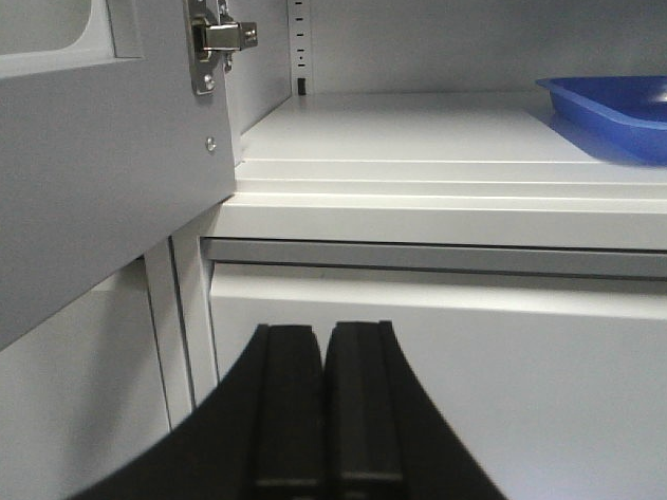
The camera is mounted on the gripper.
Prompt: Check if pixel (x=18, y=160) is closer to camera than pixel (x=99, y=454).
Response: yes

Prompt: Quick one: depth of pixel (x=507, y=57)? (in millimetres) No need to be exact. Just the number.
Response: 682

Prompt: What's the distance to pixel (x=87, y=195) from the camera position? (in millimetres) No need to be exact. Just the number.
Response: 208

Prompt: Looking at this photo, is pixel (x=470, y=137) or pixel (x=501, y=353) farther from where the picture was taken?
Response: pixel (x=470, y=137)

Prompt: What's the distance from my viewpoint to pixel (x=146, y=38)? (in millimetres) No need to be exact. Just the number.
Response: 242

